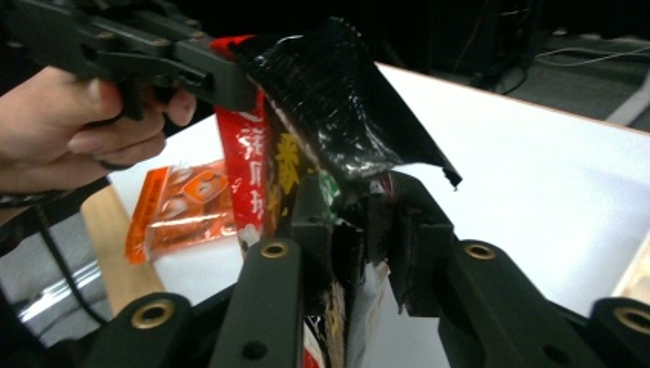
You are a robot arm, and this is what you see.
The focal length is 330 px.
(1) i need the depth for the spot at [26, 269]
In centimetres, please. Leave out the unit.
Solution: 133.6
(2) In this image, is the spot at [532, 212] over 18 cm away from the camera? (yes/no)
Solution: yes
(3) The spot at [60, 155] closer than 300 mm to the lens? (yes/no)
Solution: yes
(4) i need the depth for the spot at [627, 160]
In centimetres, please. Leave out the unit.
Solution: 35.2
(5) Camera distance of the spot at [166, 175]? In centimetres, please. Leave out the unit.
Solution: 46.4
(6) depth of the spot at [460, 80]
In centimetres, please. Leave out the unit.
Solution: 166.8
